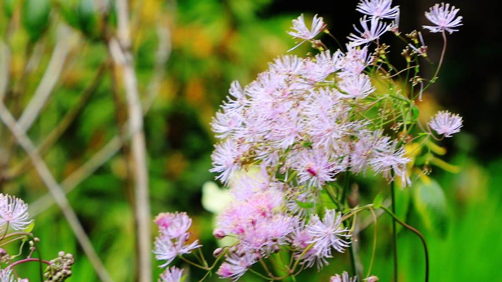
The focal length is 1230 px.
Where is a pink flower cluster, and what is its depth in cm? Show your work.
Location: (310, 141)
Endpoints: (219, 273), (436, 6)
Apparent size = sqrt((436 - 219)**2 + (273 - 6)**2) = 344 px
Real size ~ 16.7 cm
Distance from the camera = focal length * real size / apparent size = 1230 * 16.7 / 344 = 59.7 cm
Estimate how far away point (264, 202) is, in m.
0.60
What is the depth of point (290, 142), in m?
0.59
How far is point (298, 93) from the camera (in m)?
0.60
